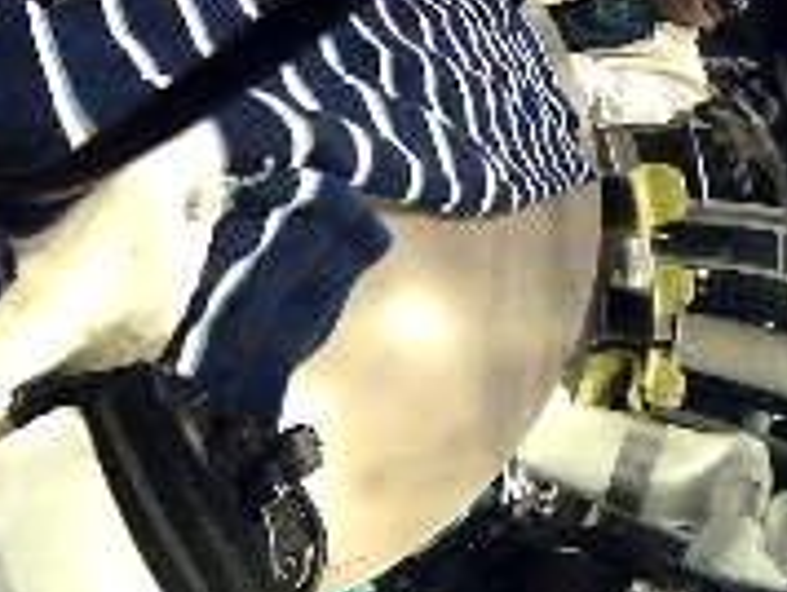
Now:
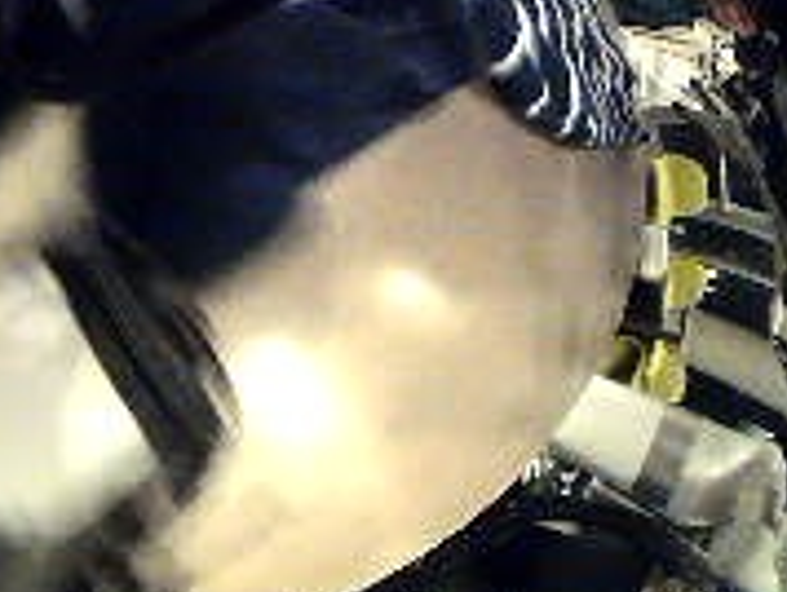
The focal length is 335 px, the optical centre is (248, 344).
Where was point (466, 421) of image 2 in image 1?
[405, 453]
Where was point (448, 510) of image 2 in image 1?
[404, 526]
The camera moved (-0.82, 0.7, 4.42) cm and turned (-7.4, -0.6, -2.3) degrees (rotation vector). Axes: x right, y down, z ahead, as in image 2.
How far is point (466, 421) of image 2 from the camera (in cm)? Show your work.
Match in image 1: (405, 453)
Lens distortion: too large to triangulate
Depth ≈ 12.1 cm
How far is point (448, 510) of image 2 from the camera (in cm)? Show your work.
Match in image 1: (404, 526)
Lens distortion: too large to triangulate
Depth ≈ 13.8 cm
